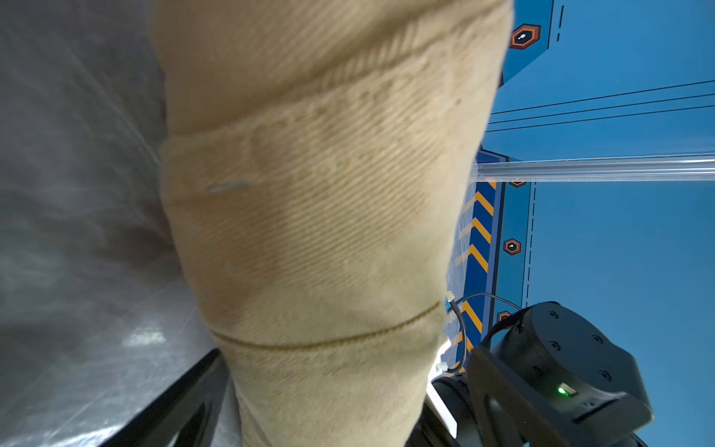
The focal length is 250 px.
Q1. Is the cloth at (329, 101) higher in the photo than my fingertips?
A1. yes

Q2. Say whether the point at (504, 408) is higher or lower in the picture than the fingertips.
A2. lower

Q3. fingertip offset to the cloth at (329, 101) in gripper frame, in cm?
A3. left by 0.4 centimeters; up by 8.5 centimeters; back by 1.4 centimeters

